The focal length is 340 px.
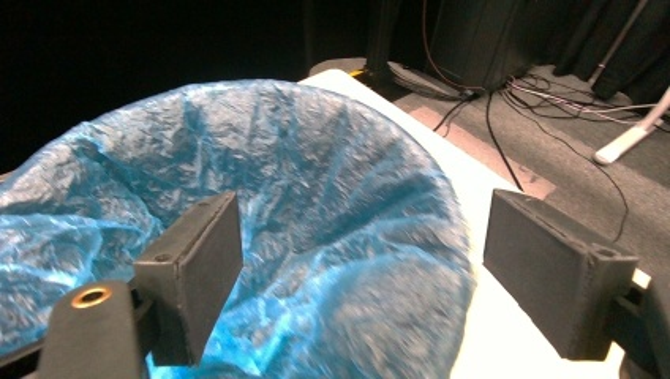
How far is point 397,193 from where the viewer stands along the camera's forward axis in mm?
207

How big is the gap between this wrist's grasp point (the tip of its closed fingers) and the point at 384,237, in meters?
0.082

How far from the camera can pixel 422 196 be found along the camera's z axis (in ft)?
0.627

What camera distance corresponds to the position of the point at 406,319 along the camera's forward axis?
0.139m

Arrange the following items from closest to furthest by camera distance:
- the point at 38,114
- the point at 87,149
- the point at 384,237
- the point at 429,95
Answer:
the point at 384,237, the point at 87,149, the point at 38,114, the point at 429,95

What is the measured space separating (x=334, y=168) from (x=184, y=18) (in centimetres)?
105.1

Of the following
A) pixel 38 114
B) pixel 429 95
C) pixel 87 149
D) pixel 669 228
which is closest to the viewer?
pixel 87 149

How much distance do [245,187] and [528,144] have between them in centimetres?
165.4

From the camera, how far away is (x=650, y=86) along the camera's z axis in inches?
65.52

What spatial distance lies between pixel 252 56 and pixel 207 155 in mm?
1184

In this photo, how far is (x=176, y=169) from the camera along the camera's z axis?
0.243 m

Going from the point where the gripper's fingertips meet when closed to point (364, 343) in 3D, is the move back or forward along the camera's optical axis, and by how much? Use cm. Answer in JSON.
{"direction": "forward", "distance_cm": 2.6}

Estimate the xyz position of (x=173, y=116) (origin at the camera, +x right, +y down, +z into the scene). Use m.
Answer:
(-0.111, -0.052, 0.236)

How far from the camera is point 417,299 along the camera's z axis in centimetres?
14.4

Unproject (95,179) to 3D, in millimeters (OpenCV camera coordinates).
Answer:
(-153, -7, 219)

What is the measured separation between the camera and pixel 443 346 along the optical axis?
0.432ft

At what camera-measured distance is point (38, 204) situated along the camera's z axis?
7.79 inches

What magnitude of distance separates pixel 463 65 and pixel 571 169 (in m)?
0.673

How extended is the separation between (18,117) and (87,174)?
0.944m

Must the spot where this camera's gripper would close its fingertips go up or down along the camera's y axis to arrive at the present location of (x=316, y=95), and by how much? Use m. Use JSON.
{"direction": "up", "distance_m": 0.076}

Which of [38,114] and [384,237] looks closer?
[384,237]

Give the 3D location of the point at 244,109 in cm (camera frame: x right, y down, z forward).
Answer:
(-6.4, -5.8, 24.3)

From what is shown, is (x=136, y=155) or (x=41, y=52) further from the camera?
(x=41, y=52)

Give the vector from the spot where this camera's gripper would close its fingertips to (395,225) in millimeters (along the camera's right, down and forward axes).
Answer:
(25, 11, 79)

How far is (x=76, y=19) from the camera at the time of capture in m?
0.844

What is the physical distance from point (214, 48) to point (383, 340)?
4.102ft

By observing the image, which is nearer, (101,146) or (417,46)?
(101,146)
